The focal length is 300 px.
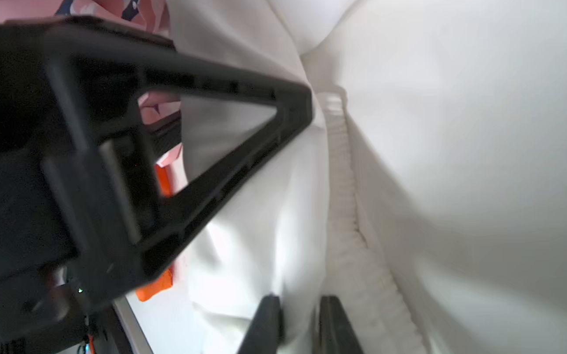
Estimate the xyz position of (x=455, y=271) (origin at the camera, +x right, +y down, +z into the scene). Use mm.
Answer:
(60, 30, 104)

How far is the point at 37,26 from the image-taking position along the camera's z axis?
6.4 cm

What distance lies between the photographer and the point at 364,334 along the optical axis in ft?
0.360

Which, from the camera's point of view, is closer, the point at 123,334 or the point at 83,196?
the point at 83,196

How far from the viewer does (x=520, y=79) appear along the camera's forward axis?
0.080 meters

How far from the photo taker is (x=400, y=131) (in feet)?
0.346

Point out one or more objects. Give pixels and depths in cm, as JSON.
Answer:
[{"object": "gathered waistband", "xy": [349, 201], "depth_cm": 12.4}]

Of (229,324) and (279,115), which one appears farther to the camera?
(229,324)

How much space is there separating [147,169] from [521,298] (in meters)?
0.116

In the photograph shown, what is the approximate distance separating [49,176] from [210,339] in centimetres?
9.1

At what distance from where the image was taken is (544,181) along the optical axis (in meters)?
0.081

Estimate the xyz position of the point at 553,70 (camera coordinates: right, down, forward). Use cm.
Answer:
(7.4, -2.7, 7.5)

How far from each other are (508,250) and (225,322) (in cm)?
10.4

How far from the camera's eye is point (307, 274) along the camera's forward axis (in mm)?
103

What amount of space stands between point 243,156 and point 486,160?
77mm

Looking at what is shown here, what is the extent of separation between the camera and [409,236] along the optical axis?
11.2cm

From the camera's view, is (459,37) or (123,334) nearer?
(459,37)

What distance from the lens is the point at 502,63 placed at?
0.268 feet
